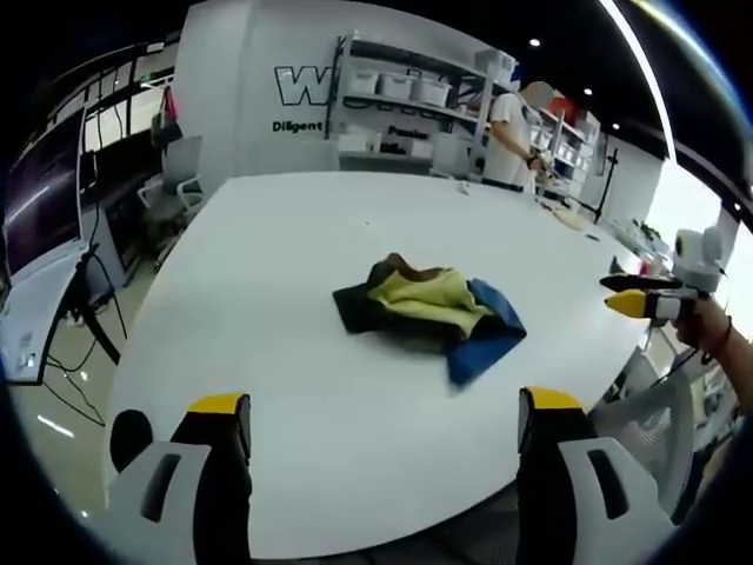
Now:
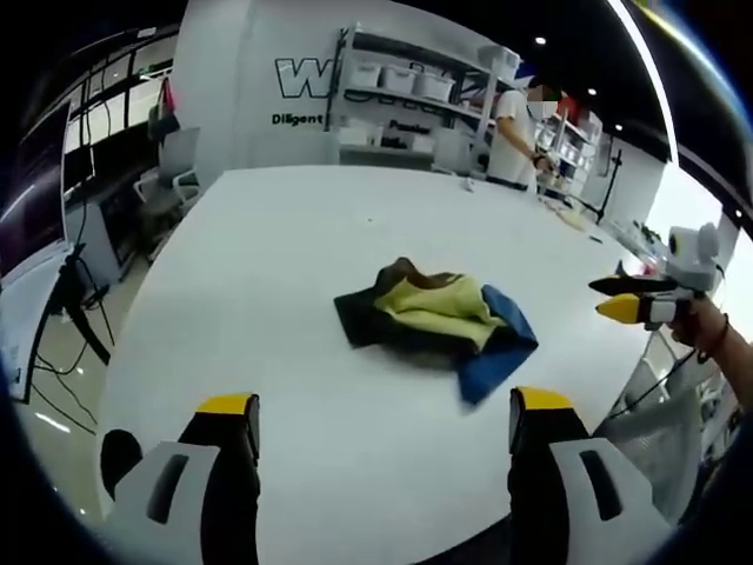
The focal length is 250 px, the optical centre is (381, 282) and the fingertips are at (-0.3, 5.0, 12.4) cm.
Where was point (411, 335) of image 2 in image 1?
[404, 323]
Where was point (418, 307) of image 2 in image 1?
[409, 298]
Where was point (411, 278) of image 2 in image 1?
[402, 271]
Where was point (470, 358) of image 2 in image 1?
[457, 343]
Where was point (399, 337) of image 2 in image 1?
[393, 325]
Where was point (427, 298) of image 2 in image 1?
[418, 289]
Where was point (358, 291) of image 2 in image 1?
[354, 285]
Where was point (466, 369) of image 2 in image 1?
[454, 353]
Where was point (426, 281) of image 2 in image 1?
[416, 275]
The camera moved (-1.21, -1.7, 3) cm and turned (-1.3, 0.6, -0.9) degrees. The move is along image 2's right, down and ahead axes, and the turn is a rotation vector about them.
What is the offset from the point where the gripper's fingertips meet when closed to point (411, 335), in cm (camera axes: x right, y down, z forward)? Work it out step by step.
Same point in image 1: (404, 323)
Lens distortion: small
With the camera's turn undone = (404, 323) rotated by (1.3, -0.6, 0.9) degrees = (401, 317)
Shift in y = 317 - 335 = -18 px
Pixels from centre = 317 - 282 = 35 px
Depth = (focal length * move down - pixels from centre * move ahead) / shift = (250 * (-1.7) - 35 * 3) / (-18) = (-425 - 105) / (-18) = -530 / (-18) = 29.4 cm
Right of the camera = (x - centre x) * depth / focal length = (411 - 381) * 29.4 / 250 = 3.5 cm
Down from the camera = (y - centre y) * depth / focal length = (335 - 282) * 29.4 / 250 = 6.2 cm
Offset = (right, down, depth) - fingertips = (3.5, 6.2, 29.4) - (-0.3, 5.0, 12.4) = (3.8, 1.2, 17.0) cm
Between the fingers? no
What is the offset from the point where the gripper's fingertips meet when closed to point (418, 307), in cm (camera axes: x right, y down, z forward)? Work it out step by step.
Same point in image 1: (409, 298)
Lens distortion: too large to triangulate
Depth by eye: about 30.2 cm
Right of the camera = (x - centre x) * depth / focal length = (418 - 381) * 30.2 / 250 = 4.5 cm
Down from the camera = (y - centre y) * depth / focal length = (307 - 282) * 30.2 / 250 = 3.0 cm
Offset = (right, down, depth) - fingertips = (4.5, 3.0, 30.2) - (-0.3, 5.0, 12.4) = (4.8, -2.0, 17.8) cm
Between the fingers? no
